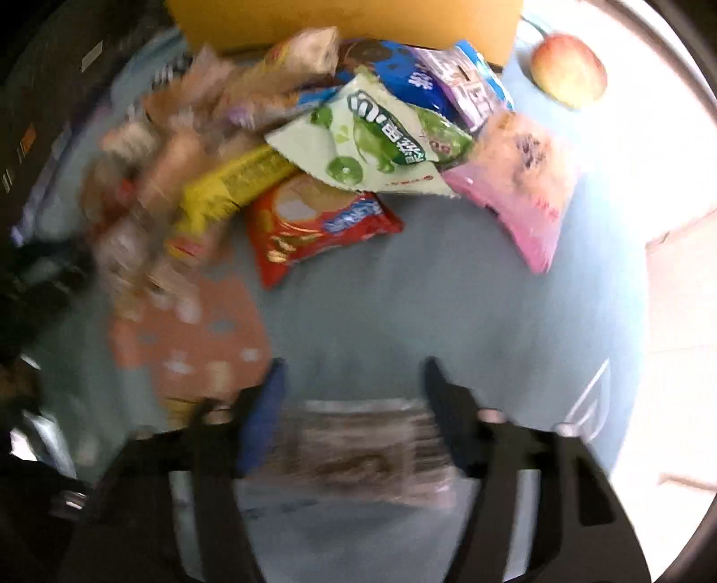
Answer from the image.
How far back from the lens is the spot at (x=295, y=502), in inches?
About 4.6 in from the camera.
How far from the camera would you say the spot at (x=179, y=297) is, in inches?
Its depth is about 5.8 in.
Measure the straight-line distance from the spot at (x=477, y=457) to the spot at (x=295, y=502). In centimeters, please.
It's about 11.2 cm.
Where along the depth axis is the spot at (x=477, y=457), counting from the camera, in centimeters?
Its depth is about 6.2 cm.
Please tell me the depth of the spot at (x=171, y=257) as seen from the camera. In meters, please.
The spot at (x=171, y=257) sits about 0.139 m away.
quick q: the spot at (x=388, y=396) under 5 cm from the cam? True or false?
false
